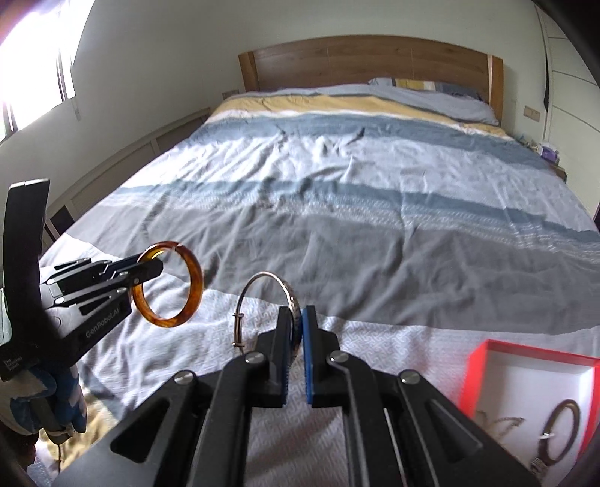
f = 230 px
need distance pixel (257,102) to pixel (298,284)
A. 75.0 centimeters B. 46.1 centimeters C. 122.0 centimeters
C.
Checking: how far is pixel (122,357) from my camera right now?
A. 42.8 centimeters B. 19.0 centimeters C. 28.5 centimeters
B.
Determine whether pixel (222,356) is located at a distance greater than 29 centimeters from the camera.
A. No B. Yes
A.
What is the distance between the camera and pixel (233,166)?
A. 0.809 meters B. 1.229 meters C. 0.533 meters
C.
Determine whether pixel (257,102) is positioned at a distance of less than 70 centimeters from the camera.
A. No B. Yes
A.
